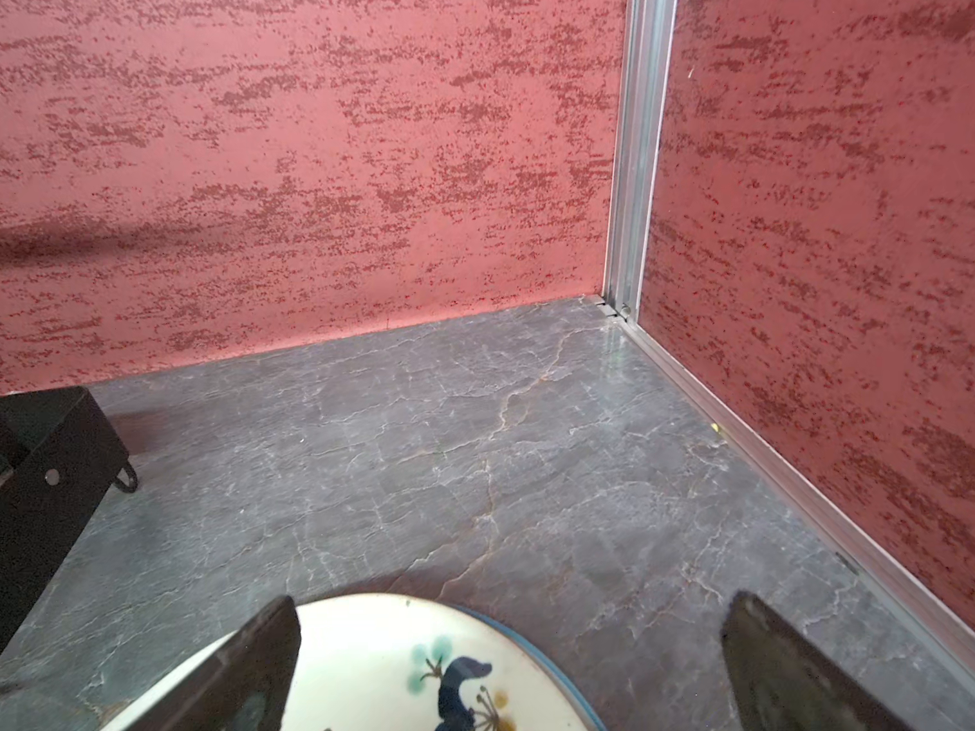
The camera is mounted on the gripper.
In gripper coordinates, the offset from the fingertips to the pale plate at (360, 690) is 5.6cm to the left, 9.6cm down and 4.1cm forward.
